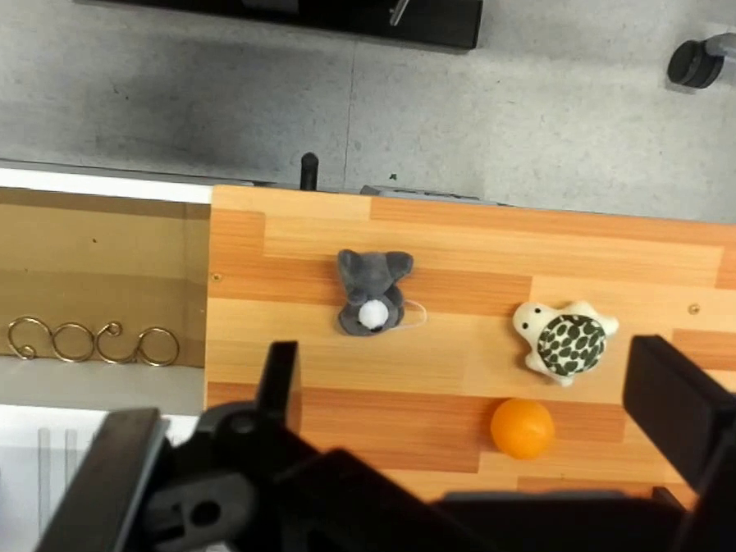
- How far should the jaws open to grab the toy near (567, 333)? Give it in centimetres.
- Looks like 6.4 centimetres.
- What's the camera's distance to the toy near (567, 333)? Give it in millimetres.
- Looks like 408 millimetres.
